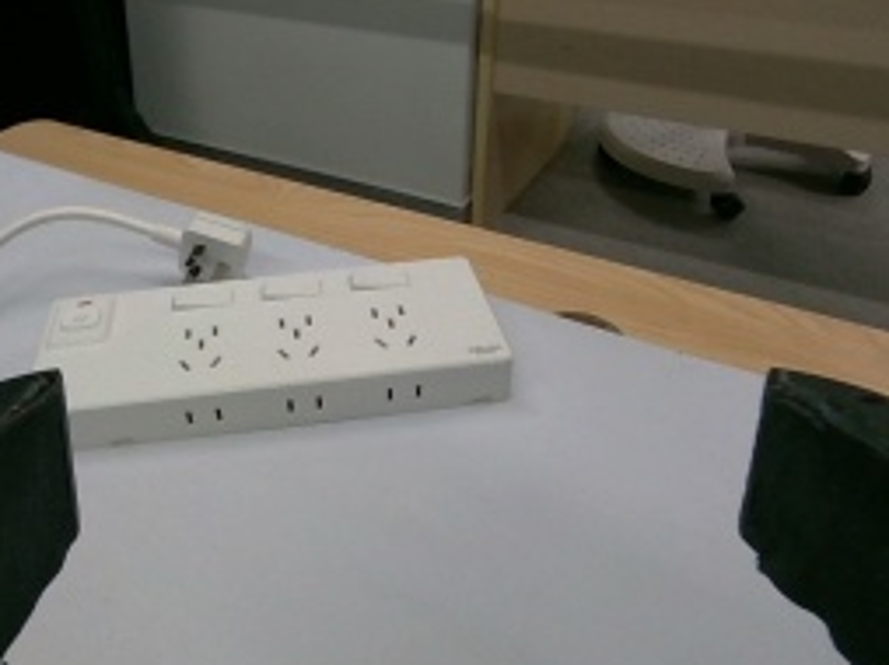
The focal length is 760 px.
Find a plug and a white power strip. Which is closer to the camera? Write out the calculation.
Plug: at (215, 236), depth ≈ 40.4 cm
White power strip: at (362, 341), depth ≈ 34.3 cm
Comparison: 34.3 < 40.4
Closer to the camera: white power strip
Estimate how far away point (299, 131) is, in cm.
174.9
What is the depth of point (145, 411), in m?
0.32
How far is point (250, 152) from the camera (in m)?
1.86
